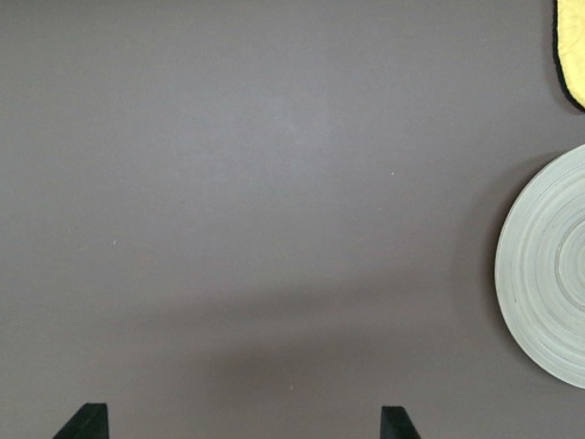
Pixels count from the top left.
### Looking at this photo, what's the depth of the spot at pixel (356, 45)? A rough figure will do.
Approx. 0.55 meters.

### Estimate depth: the spot at pixel (324, 290). A rough figure will do.
Approx. 0.56 meters.

### What is the depth value of the spot at pixel (190, 80)? A rough figure will do.
Approx. 0.54 meters.

### Find the depth of the spot at pixel (385, 187). A rough figure will do.
Approx. 0.55 meters.

### Can you tell how far the spot at pixel (55, 305) is from the camera? A rough figure will do.
Approx. 0.55 meters.

### 0.32 meters — is the spot at pixel (494, 265) closer than that to the camera?
No.

### What's the distance from my viewpoint to the spot at pixel (326, 150)? A rough figure will do.
Approx. 0.55 meters.

